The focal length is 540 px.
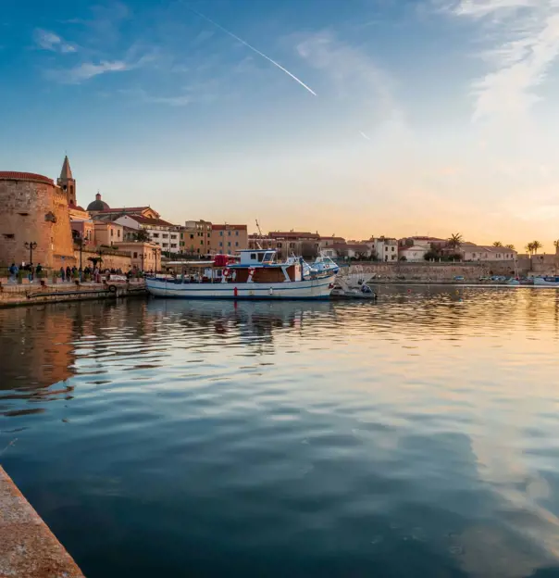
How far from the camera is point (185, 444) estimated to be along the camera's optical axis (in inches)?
264

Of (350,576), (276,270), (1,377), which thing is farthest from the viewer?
(276,270)

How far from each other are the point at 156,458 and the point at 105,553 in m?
2.13

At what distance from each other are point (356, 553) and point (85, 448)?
376cm

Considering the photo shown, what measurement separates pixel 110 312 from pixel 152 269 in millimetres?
43805

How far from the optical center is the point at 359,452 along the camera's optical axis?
6.42 meters

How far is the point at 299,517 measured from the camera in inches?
184

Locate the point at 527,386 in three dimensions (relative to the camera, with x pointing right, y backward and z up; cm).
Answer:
(471, -1037, -186)

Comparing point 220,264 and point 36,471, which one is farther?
point 220,264

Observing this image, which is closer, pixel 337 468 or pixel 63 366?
pixel 337 468

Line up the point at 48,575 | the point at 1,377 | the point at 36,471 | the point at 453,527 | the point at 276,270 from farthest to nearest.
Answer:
1. the point at 276,270
2. the point at 1,377
3. the point at 36,471
4. the point at 453,527
5. the point at 48,575

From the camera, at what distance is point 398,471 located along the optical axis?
5793 millimetres

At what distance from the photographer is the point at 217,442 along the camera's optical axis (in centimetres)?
678

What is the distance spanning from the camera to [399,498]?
5090 mm

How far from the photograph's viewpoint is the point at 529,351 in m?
15.4

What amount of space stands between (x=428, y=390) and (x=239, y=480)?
5.36 meters

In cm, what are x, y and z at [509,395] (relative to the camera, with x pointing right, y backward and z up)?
(405, -959, -187)

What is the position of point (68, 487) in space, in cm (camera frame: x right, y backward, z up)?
(-206, -530, -193)

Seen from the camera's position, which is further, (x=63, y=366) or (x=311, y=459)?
(x=63, y=366)

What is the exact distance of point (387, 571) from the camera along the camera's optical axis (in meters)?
3.87

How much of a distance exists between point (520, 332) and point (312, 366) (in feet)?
39.1

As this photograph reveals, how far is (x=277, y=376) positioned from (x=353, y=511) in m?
6.34

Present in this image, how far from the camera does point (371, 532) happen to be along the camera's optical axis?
442cm
